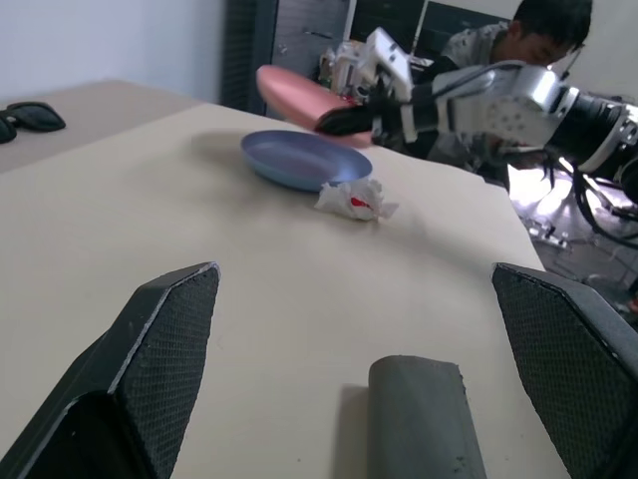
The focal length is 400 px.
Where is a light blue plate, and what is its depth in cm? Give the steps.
Pixel: (297, 160)
Edges: (242, 149), (368, 174)
Size in pixels = √((368 − 242)² + (174 − 149)²) = 128 px
Physical size ≈ 18.2 cm
Depth = focal length × physical size ÷ size in pixels = 400 × 18.2 ÷ 128 = 56.9 cm
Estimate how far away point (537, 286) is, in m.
0.077
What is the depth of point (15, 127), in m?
0.513
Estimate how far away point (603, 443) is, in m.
0.062
